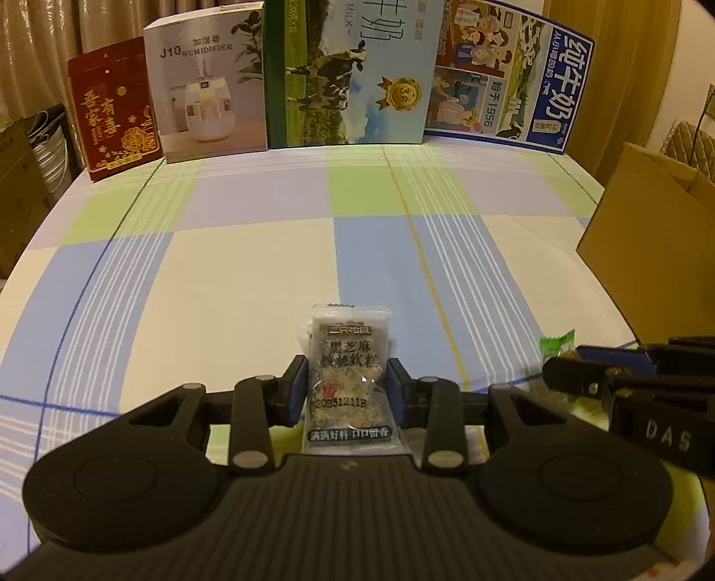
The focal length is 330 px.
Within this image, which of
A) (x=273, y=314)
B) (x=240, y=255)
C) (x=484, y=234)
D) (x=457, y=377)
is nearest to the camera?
(x=457, y=377)

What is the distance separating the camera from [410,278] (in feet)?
0.817

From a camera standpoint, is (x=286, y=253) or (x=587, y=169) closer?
(x=286, y=253)

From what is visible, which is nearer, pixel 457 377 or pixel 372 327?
pixel 372 327

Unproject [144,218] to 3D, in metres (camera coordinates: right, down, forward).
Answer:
(-0.205, -0.066, 0.285)

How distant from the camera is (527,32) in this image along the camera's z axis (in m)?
0.318

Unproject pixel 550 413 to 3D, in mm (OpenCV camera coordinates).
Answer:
(54, 35, 74)

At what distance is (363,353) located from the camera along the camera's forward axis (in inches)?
5.93

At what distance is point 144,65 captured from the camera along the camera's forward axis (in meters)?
0.270

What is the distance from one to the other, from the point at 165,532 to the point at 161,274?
0.239 meters

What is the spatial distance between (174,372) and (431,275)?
196 millimetres

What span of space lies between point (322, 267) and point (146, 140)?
0.305 metres

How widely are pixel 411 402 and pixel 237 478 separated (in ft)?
0.204

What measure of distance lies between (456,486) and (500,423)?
0.097 ft

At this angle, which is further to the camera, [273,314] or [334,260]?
[334,260]

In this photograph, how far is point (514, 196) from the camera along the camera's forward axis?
34.8 centimetres

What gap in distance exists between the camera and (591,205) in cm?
36.2

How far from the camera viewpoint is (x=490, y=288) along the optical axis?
0.247m

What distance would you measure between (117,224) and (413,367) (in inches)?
12.13

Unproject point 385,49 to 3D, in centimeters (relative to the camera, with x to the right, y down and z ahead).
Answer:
(4.2, -26.8, 31.2)

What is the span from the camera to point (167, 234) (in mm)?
270

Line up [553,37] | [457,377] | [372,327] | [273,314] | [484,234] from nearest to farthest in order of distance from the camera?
[372,327], [457,377], [273,314], [484,234], [553,37]

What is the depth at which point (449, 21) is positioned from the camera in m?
0.318
